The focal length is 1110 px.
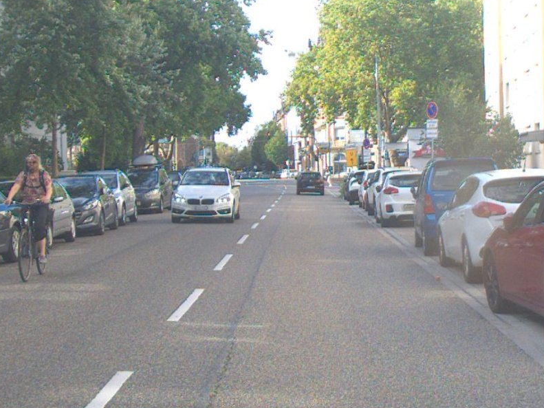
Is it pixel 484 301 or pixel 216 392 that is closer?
pixel 216 392

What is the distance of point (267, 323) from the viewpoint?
37.3ft

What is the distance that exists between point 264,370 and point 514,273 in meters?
3.64

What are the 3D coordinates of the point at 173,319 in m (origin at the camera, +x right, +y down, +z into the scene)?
(-1.02, 1.15, 11.68)

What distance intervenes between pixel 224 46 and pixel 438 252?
46.8 metres

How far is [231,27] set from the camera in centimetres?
6783

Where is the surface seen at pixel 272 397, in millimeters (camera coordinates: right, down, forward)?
(10, 1272, 7714)

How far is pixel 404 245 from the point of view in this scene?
74.2ft

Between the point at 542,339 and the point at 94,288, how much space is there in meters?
6.67

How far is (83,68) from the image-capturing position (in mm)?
43854

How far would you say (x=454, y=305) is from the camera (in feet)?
41.5

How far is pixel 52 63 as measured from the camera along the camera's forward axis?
4273cm

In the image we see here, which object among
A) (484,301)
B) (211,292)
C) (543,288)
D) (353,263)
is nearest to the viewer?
(543,288)

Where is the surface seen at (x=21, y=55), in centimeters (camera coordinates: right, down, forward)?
(-950, -541, 4290)

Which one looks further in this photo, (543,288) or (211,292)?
(211,292)

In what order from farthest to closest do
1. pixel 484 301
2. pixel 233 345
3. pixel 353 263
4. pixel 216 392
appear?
pixel 353 263, pixel 484 301, pixel 233 345, pixel 216 392

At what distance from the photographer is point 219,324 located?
448 inches

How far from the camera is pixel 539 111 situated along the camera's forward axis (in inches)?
2047

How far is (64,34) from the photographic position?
42502mm

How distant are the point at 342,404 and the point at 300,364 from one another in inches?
61.8

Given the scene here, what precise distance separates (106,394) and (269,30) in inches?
2424

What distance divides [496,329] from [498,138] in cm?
4367
